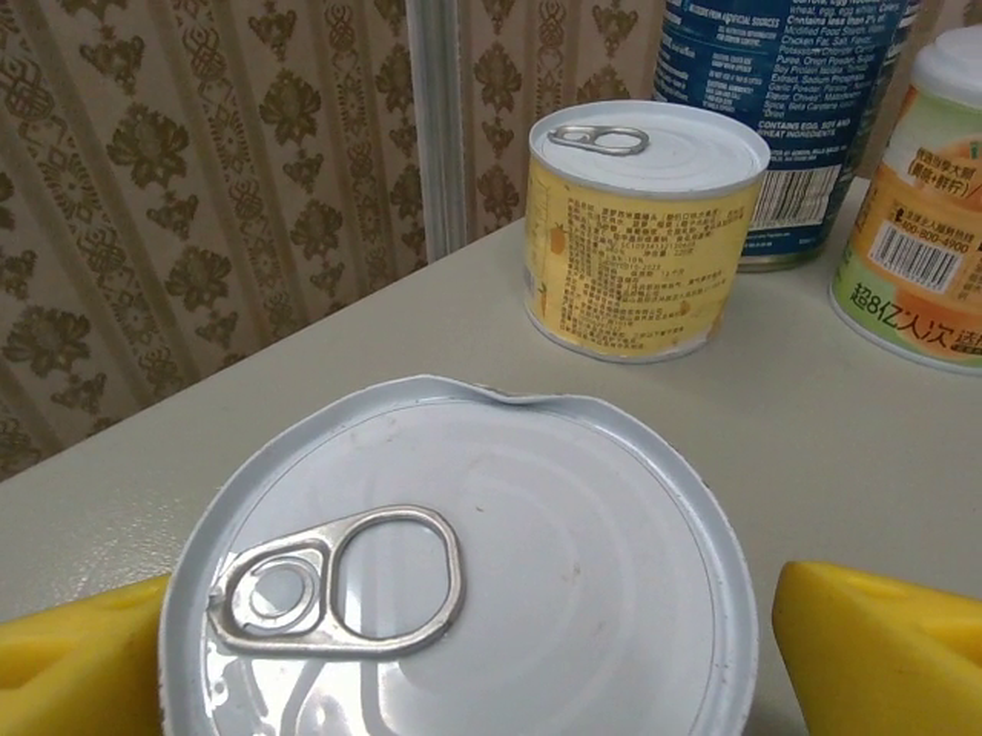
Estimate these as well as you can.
Q: Would the right arm have the shorter reach to the pale pull-tab lid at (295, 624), if arms stood at the photo's left and right edges?
A: no
Q: To slide the pale pull-tab lid away from the centre of the photo, which side of it should I push, right or left?
A: right
